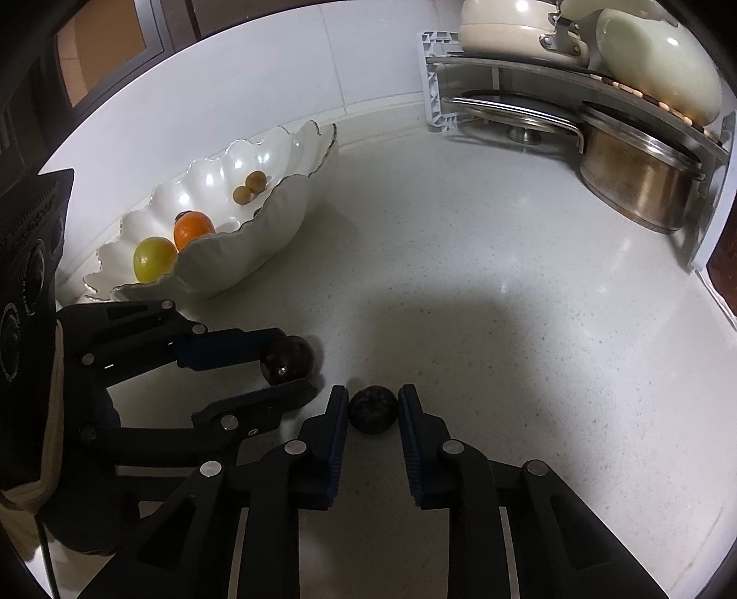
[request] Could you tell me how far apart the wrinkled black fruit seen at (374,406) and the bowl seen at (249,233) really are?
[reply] 4.6 inches
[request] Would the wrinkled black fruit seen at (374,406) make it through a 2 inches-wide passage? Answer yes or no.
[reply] yes
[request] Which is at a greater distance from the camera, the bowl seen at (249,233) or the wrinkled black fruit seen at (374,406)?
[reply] the bowl
